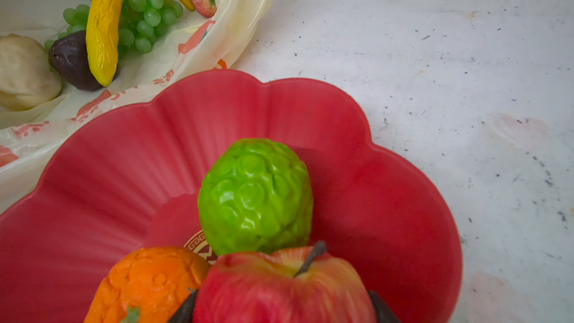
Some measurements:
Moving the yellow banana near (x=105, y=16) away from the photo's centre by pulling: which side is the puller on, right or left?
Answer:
Left.
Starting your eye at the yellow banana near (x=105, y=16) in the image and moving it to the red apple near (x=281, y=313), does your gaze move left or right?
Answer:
Right.
